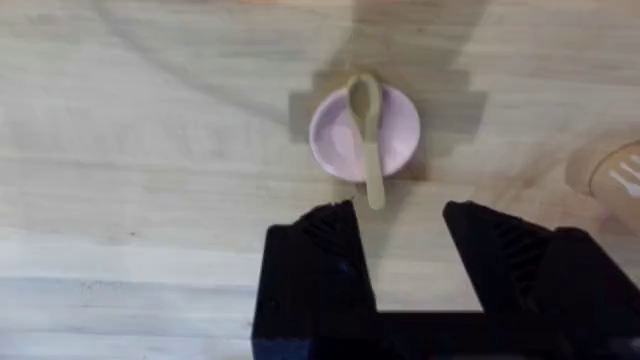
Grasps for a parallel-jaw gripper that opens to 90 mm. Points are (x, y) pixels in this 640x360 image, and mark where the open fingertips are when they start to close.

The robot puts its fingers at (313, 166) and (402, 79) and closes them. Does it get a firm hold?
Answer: Yes

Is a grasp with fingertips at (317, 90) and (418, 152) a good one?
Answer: Yes

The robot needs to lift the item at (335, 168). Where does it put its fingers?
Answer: [[307, 155], [426, 118]]

